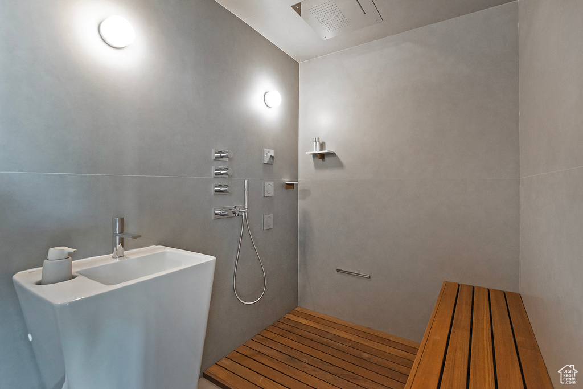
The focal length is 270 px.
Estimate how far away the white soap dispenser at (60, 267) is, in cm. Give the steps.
Edges: (57, 246), (57, 283)
Real size ≈ 12.1 cm
Apparent size = 283 - 246 = 37 px
Distance from the camera = focal length · real size / apparent size = 270 · 12.1 / 37 = 88.3 cm
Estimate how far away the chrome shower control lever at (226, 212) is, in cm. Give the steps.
Edges: (213, 212), (243, 209)
Real size ≈ 19.8 cm
Apparent size = √((243 - 213)² + (212 - 209)²) = 30 px
Distance from the camera = focal length · real size / apparent size = 270 · 19.8 / 30 = 178.2 cm
